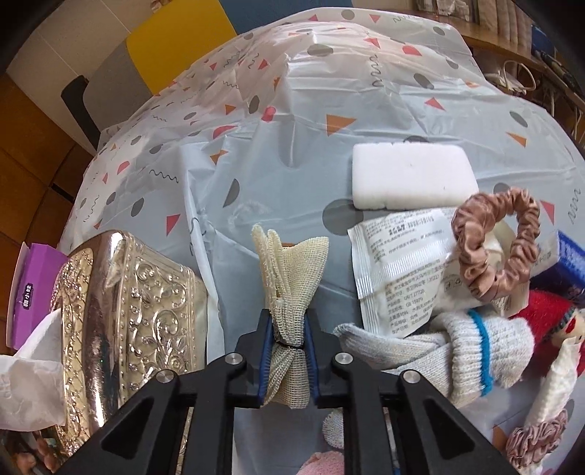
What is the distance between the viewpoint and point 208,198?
202 millimetres

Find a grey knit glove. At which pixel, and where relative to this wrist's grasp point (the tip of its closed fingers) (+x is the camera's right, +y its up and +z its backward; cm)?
[439, 351], offset (6.7, -0.6, 5.3)

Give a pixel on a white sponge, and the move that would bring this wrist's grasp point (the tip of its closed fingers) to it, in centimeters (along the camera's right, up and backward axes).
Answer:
(411, 175), offset (8.6, 9.2, -0.3)

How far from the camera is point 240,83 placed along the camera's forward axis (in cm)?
31.0

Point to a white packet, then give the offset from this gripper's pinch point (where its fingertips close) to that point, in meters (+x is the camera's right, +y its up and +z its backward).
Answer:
[399,263], offset (0.057, 0.032, 0.023)

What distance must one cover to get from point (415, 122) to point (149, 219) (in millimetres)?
323

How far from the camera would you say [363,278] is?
0.415 ft

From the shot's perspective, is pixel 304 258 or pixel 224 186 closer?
pixel 304 258

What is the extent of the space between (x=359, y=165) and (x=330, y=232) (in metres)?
0.054

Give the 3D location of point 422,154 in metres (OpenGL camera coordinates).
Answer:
(0.102, 0.076, -0.134)

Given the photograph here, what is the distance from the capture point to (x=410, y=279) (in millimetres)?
98

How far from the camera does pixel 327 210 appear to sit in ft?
0.543

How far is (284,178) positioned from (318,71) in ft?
0.443

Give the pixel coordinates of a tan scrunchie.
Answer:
(494, 241)

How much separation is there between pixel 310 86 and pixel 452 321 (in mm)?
230

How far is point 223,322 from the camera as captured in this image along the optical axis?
15.3 centimetres

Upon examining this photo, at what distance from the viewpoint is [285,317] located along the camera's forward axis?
0.103 m

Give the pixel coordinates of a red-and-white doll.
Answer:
(559, 336)

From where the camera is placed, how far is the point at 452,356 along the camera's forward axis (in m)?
0.071

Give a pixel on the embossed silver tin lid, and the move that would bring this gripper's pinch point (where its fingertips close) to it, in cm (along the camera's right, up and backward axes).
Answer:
(128, 322), offset (-8.1, 0.3, 4.0)

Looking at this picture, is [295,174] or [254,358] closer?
[254,358]

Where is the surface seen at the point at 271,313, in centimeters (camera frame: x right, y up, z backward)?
(-0.8, -2.8, -10.7)
